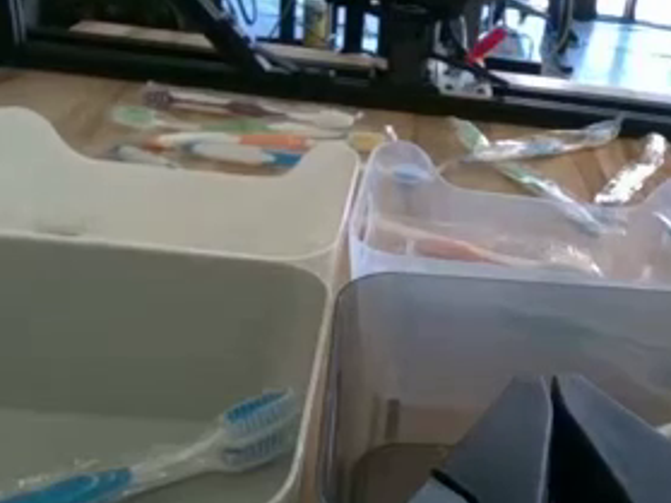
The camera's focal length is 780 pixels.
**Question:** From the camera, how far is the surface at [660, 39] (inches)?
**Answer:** Around 148.0 inches.

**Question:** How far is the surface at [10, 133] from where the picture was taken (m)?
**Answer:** 0.444 metres, roughly.

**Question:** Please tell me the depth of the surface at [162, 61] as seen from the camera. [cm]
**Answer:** I'd say 76.4 centimetres.

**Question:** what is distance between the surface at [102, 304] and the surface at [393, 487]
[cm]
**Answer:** Roughly 13.5 centimetres in a straight line.

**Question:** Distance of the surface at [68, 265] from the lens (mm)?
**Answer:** Roughly 321 millimetres.

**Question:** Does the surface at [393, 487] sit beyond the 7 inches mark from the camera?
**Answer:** yes

